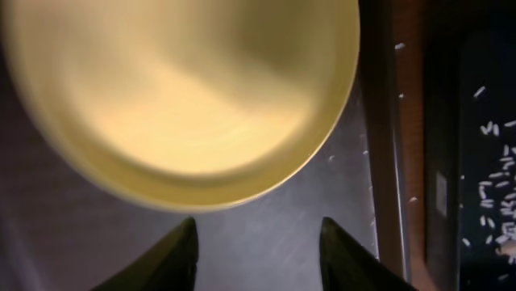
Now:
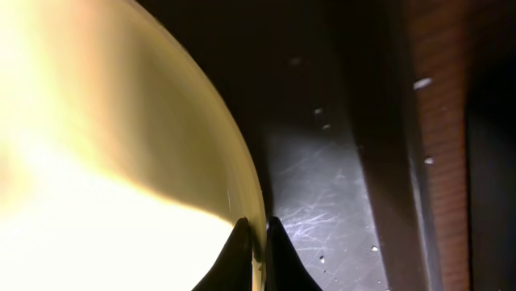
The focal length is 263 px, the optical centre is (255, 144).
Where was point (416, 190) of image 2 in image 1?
[393, 114]
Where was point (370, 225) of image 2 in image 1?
[364, 137]
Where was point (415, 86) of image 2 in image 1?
[395, 48]
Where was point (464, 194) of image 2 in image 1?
[422, 120]
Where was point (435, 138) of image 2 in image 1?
[405, 81]
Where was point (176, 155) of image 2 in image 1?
[255, 72]
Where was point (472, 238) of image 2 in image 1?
[426, 153]
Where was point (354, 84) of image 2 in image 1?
[362, 42]
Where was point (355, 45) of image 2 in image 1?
[364, 21]
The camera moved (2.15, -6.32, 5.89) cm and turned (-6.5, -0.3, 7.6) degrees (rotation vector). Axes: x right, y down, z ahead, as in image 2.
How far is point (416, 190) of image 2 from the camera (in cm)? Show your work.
In image 1: (393, 114)
Lens distortion: small
With the camera's turn undone = (393, 114) rotated by (6.5, 0.3, -7.6) degrees = (391, 64)
Shift in y = 64 − 190 = -126 px
Pixels from centre = 64 − 144 = -80 px
Depth = (focal length × move down − pixels from centre × move ahead) / shift = (263 × (-6.32) − (-80) × 5.89) / (-126) = (-1662.16 − (-471.2)) / (-126) = -1190.96 / (-126) = 9.5 cm
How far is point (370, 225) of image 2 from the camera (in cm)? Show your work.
In image 1: (364, 137)
Lens distortion: small
With the camera's turn undone = (364, 137) rotated by (6.5, 0.3, -7.6) degrees = (363, 92)
Shift in y = 92 − 225 = -133 px
Pixels from centre = 92 − 144 = -52 px
Depth = (focal length × move down − pixels from centre × move ahead) / shift = (263 × (-6.32) − (-52) × 5.89) / (-133) = (-1662.16 − (-306.28)) / (-133) = -1355.88 / (-133) = 10.2 cm
